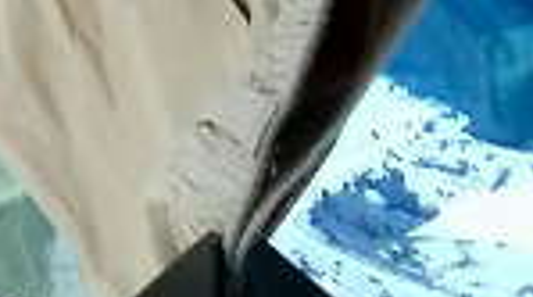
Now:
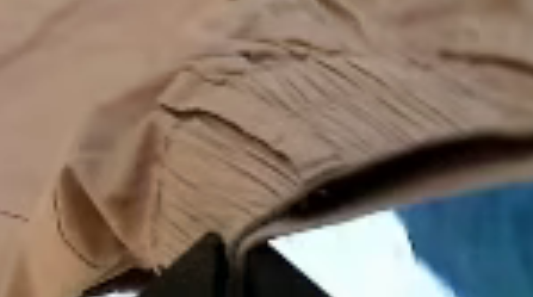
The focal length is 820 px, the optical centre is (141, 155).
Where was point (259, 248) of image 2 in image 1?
on the gripper
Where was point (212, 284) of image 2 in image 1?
on the gripper
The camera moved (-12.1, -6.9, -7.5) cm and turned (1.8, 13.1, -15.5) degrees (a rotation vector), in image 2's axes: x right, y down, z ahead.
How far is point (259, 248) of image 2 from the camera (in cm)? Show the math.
Same point in image 1: it moves with the camera, so can't triangulate
Estimated depth ≈ 15.1 cm
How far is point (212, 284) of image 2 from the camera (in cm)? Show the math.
Same point in image 1: it moves with the camera, so can't triangulate
Estimated depth ≈ 13.6 cm
